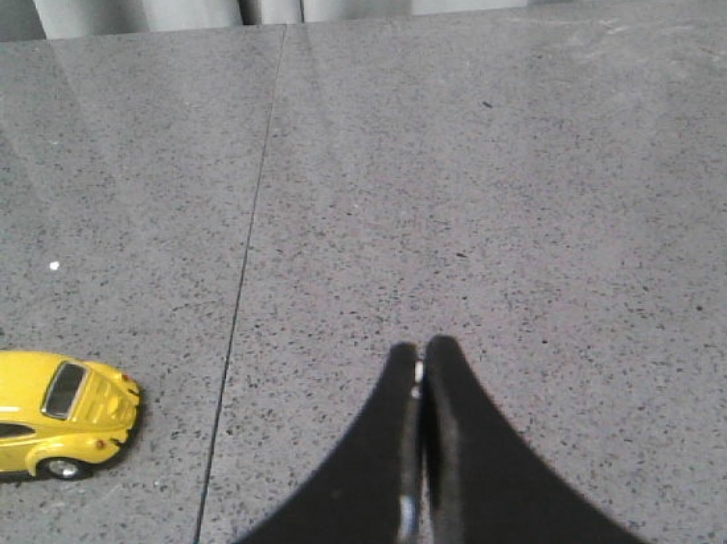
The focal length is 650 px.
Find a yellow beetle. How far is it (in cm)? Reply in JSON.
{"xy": [69, 411], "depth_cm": 26.3}
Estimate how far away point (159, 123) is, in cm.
49.5
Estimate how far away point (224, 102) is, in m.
0.518
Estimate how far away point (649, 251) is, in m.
0.362
